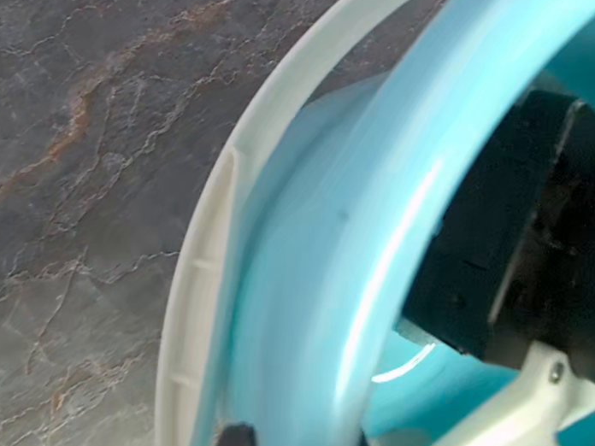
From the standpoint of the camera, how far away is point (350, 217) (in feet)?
0.243

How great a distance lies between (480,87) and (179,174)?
21.7 cm

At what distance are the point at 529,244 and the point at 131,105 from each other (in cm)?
20.1

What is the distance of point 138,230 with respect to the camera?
27.0cm

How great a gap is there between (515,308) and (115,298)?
0.611 feet

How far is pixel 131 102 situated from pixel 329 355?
0.227m

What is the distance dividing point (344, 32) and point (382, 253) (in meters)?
0.072

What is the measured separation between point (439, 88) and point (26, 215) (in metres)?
0.232

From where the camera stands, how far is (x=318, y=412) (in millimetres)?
74

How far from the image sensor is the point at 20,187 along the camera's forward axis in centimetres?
25.8

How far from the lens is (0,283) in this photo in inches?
10.01

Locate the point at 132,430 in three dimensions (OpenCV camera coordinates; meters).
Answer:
(-0.072, 0.083, 0.265)

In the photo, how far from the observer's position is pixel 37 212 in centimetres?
25.9

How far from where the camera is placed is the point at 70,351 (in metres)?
0.260

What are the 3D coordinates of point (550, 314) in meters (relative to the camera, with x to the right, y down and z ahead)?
(0.058, 0.019, 0.140)

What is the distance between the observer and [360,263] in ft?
0.240

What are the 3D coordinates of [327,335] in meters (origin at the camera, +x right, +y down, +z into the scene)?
(0.004, 0.012, 0.073)

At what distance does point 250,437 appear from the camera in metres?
0.089
